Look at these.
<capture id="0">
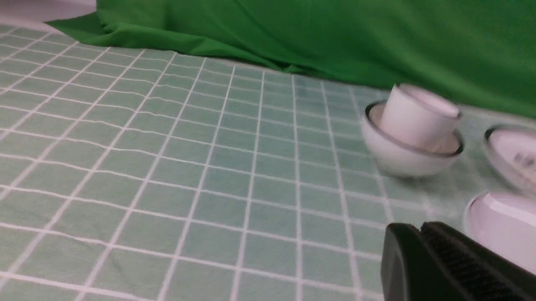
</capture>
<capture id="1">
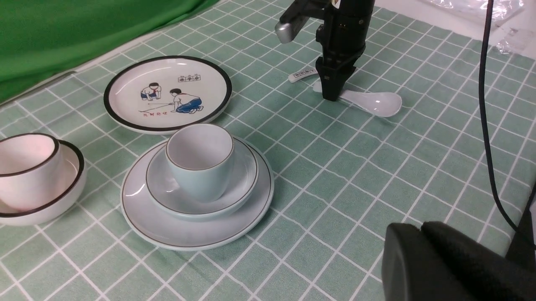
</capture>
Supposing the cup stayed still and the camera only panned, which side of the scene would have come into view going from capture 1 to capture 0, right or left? left
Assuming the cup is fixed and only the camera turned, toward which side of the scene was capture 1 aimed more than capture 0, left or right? right
